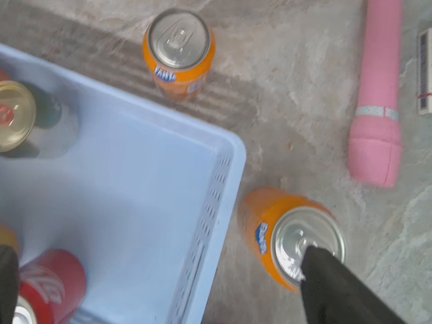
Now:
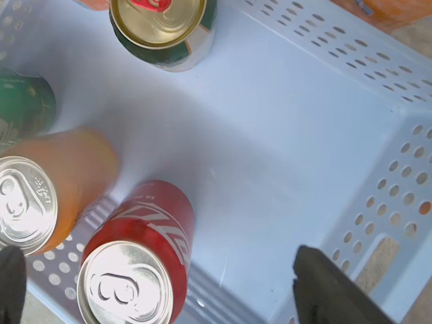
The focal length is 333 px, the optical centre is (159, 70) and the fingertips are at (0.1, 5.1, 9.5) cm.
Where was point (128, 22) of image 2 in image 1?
out of view
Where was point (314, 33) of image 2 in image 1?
[136, 112]
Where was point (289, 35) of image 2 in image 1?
[130, 114]
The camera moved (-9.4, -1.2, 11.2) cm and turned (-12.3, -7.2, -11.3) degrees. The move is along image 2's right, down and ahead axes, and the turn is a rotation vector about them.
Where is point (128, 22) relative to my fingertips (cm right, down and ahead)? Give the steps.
In image 1: out of view, so can't triangulate
Depth by eye ≈ 19.2 cm
Right of the camera ≈ -1.8 cm
Down from the camera ≈ -2.5 cm
Offset = (right, down, depth) - fingertips = (-1.8, -2.5, 19.2) - (0.1, 5.1, 9.5) = (-1.9, -7.6, 9.7) cm
Would the fingertips close on that exact spot? no
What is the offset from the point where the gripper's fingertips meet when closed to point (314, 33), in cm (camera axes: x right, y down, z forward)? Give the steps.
In image 1: (136, 112)
Lens distortion: small
Without the rotation = (136, 112) rotated by (12.3, 7.2, 11.3) degrees = (177, 39)
Disparity in x = 177 - 314 = -137 px
Pixels from centre = 177 - 159 = 18 px
Depth = (focal length · move right - pixels from centre · move ahead) / disparity = (333 · (-9.4) - 18 · 11.2) / (-137) = (-3130.2 - 201.6) / (-137) = -3331.8 / (-137) = 24.3 cm
Right of the camera ≈ 11.4 cm
Down from the camera ≈ -2.5 cm
Offset = (right, down, depth) - fingertips = (11.4, -2.5, 24.3) - (0.1, 5.1, 9.5) = (11.3, -7.6, 14.8) cm
Would the fingertips close on that exact spot? no
